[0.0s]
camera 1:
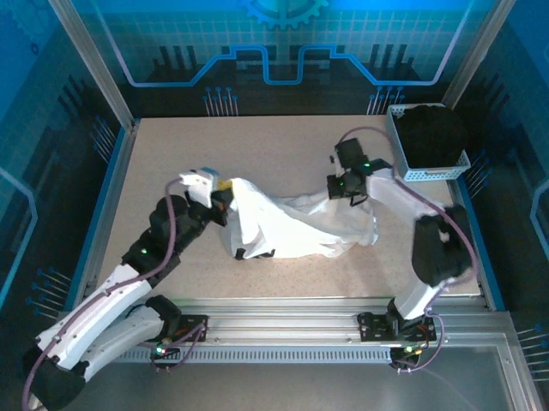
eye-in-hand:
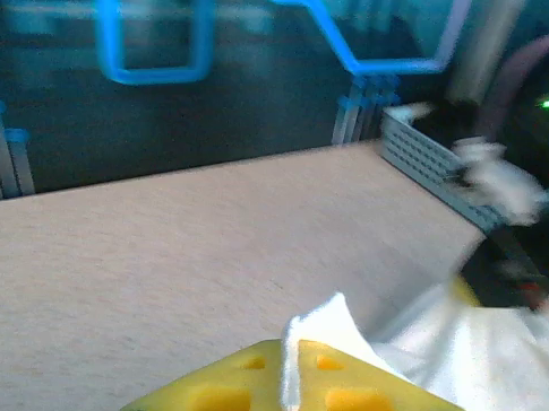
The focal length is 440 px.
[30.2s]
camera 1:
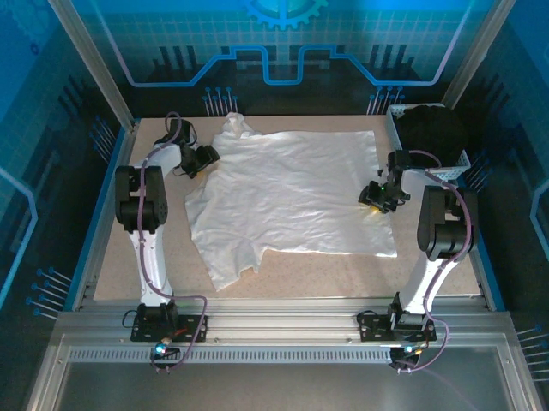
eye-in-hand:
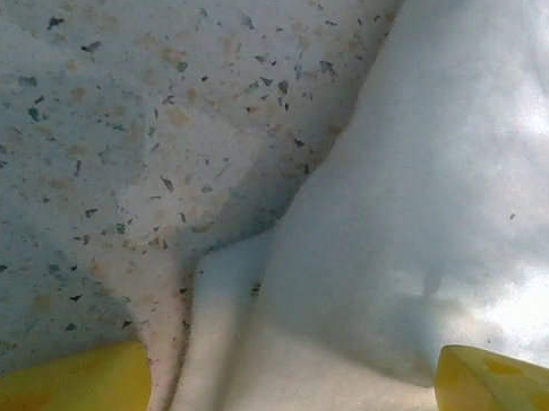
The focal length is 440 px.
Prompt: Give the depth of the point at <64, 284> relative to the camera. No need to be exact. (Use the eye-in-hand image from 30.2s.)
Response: about 86 millimetres

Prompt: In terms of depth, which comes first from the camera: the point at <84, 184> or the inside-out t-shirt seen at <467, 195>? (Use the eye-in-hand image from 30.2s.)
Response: the point at <84, 184>

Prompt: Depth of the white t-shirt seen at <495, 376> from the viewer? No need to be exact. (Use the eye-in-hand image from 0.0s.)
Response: about 414 millimetres

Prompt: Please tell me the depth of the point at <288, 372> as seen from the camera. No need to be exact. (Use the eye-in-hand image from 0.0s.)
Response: about 75 millimetres

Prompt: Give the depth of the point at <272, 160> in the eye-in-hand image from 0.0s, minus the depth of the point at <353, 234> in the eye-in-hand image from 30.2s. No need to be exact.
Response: 621 millimetres

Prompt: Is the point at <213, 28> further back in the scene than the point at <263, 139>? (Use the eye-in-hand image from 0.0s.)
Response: no

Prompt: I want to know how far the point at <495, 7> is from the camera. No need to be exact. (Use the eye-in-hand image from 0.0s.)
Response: about 767 millimetres

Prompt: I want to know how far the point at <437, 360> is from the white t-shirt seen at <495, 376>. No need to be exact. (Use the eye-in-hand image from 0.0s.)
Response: about 67 millimetres

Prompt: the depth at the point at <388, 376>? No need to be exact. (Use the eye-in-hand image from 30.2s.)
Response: about 122 millimetres

